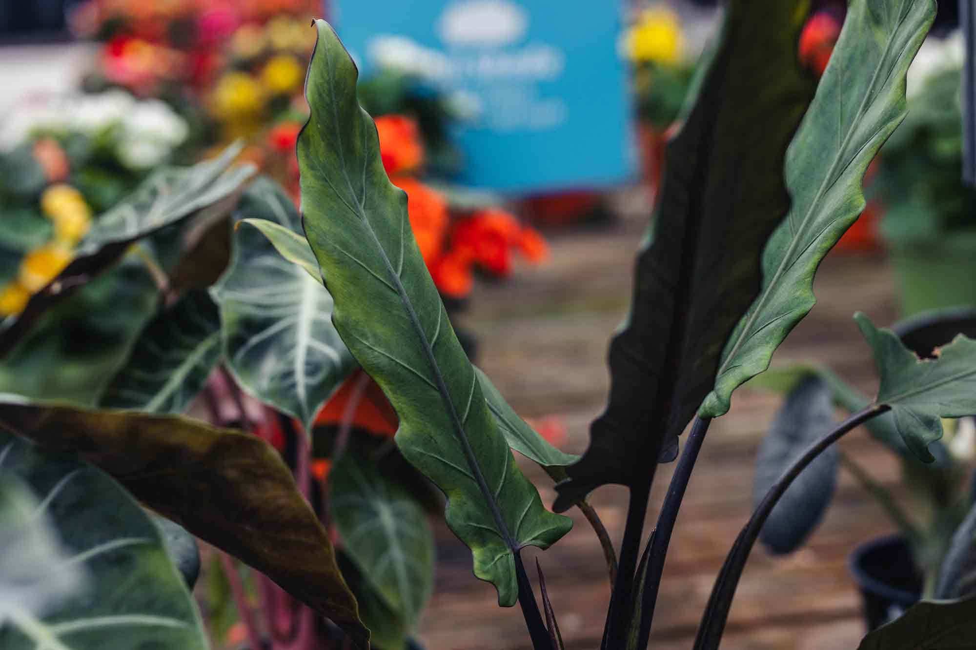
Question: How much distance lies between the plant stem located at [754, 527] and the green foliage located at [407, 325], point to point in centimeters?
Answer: As the crow flies, the plant stem located at [754, 527] to the green foliage located at [407, 325] is 23.7 centimetres.

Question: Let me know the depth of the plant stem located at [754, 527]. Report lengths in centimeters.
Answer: Measured from the camera, the plant stem located at [754, 527] is 84.5 centimetres away.

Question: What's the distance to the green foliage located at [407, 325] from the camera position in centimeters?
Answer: The estimated depth of the green foliage located at [407, 325] from the camera is 78.5 centimetres.

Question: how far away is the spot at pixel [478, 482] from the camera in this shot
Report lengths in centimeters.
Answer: The distance between the camera and the spot at pixel [478, 482] comes out to 79.4 centimetres.

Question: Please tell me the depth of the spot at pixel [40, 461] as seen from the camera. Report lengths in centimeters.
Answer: The picture puts the spot at pixel [40, 461] at a depth of 77.0 centimetres.

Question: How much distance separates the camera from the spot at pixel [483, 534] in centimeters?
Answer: From the lens, the spot at pixel [483, 534] is about 79.3 centimetres away.

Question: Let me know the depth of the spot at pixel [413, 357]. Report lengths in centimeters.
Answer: From the look of it, the spot at pixel [413, 357] is 78.2 centimetres from the camera.

